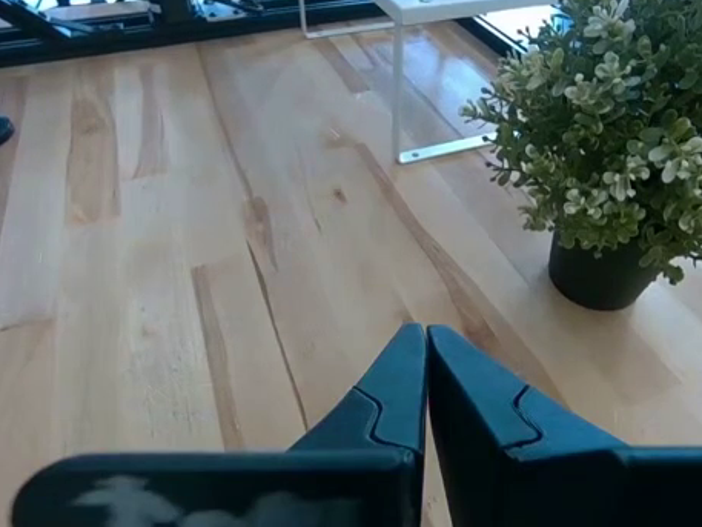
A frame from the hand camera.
What's the z-distance of the spot at (0,29) from the camera? 0.633 meters
The spot at (635,134) is it farther from camera than the spot at (337,177)? (yes/no) no
Estimate the distance between the camera and the spot at (495,473). 0.063 meters
Say which is nearer to the lens: the spot at (315,128) or the spot at (492,506). the spot at (492,506)
